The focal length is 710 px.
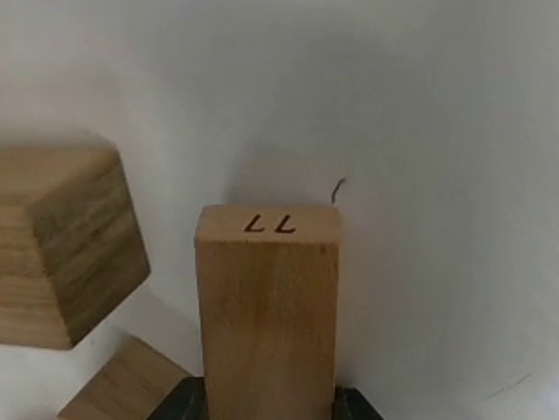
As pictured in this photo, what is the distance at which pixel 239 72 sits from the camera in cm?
12.4

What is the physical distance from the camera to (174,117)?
13.2 cm

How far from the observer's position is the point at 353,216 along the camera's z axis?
0.127 metres

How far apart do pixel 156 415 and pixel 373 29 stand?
72mm

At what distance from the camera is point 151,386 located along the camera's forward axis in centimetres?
15.2

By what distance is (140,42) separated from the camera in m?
0.129

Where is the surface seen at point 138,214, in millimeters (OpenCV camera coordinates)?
(-29, 1, 145)

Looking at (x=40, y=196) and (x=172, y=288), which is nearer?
(x=40, y=196)

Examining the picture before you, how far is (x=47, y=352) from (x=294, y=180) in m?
0.087

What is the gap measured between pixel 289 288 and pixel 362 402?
0.026 meters

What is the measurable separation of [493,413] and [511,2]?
0.075 metres

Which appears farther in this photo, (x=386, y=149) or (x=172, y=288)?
(x=172, y=288)

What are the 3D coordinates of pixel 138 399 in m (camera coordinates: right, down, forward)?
(-0.030, 0.041, 0.149)

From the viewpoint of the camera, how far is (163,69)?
0.129 meters

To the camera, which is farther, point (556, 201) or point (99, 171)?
point (99, 171)

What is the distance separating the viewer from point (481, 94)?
110 mm

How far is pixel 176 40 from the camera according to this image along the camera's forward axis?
12.6cm

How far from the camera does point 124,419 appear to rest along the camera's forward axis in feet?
0.473

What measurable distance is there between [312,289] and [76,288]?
4.4 centimetres

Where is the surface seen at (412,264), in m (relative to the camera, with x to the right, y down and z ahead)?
(0.024, 0.010, 0.127)

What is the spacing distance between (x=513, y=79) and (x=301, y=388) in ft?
0.210
